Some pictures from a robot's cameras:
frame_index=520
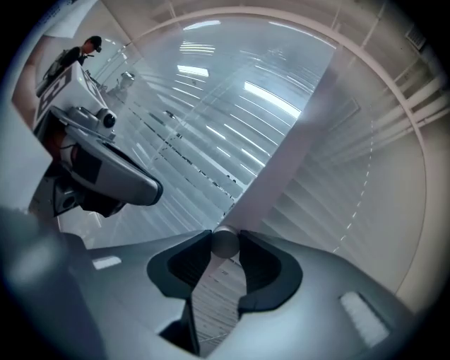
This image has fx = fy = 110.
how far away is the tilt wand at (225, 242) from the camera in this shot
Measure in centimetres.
10.5 centimetres
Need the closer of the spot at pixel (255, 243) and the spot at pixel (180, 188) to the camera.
the spot at pixel (255, 243)
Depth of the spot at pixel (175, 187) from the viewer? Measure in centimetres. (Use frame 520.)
16.1 centimetres
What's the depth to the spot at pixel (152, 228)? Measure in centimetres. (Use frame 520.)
17.7 centimetres
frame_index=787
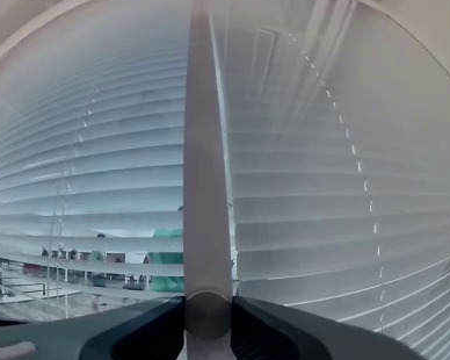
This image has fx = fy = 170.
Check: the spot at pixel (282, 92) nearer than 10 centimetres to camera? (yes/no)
no
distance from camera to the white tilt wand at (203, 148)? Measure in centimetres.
11.4 centimetres
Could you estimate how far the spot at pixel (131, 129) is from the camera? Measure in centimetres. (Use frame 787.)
19.6 centimetres
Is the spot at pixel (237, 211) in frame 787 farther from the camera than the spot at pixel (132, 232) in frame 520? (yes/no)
no
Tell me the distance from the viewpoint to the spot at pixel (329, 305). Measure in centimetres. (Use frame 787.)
12.2 centimetres
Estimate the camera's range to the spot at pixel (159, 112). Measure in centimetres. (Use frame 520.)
18.8 centimetres
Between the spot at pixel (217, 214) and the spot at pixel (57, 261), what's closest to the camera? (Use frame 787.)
the spot at pixel (217, 214)
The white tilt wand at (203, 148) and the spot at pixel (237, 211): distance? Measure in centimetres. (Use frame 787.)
6.7 centimetres
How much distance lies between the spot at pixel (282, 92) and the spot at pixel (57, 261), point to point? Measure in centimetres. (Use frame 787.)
34.4 centimetres
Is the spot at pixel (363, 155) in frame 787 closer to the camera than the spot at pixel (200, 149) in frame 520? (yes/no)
no
